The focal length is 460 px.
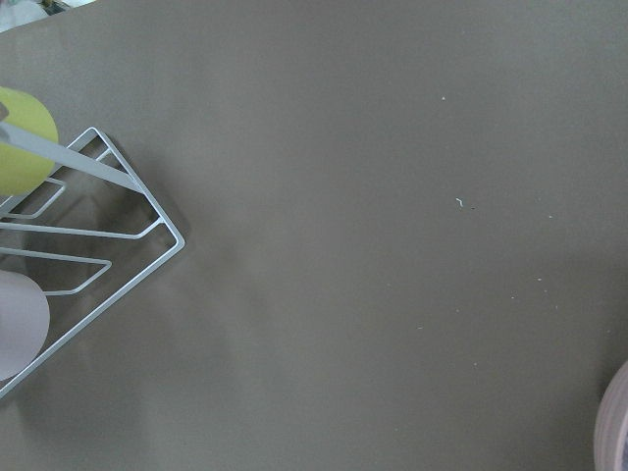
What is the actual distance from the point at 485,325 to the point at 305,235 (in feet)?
0.522

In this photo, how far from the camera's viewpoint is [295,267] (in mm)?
379

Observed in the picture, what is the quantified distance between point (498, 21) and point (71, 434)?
0.500 metres

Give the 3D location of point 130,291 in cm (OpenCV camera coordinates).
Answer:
(-15.8, 4.6, 39.3)

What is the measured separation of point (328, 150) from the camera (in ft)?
1.258

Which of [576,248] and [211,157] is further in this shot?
[211,157]

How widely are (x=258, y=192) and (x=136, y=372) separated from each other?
18.4 centimetres

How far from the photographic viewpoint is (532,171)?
0.363 metres

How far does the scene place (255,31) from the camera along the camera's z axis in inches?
15.73

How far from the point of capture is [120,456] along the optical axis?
0.382m

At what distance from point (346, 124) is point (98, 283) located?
0.254 metres

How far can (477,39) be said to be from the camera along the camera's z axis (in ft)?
1.235

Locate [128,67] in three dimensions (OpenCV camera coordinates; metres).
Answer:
(-0.168, -0.154, 0.411)

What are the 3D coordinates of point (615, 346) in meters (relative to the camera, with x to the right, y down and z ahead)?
(0.229, 0.083, 0.345)

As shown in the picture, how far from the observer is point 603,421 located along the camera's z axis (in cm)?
28.3

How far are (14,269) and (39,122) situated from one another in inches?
6.39

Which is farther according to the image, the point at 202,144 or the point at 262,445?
the point at 202,144

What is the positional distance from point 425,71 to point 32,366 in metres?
0.418

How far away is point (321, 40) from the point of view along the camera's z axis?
0.392 meters

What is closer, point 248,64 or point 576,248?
point 576,248

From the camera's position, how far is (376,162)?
0.378 meters
